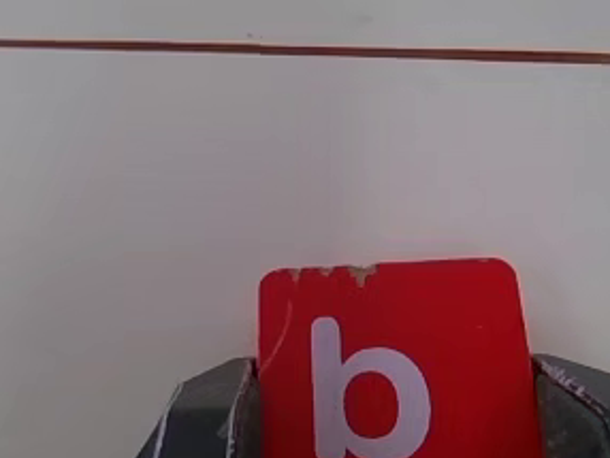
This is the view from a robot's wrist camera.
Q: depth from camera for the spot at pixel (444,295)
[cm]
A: Maybe 10.1 centimetres.
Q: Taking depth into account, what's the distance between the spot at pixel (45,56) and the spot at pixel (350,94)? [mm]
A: About 54 millimetres.
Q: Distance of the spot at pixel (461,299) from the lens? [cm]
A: Estimated at 10.1 centimetres.
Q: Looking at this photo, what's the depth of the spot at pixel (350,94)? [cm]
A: Estimated at 13.8 centimetres.
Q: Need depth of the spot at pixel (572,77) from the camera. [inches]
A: Maybe 5.4 inches.
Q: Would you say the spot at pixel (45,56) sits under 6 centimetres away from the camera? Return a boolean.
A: false
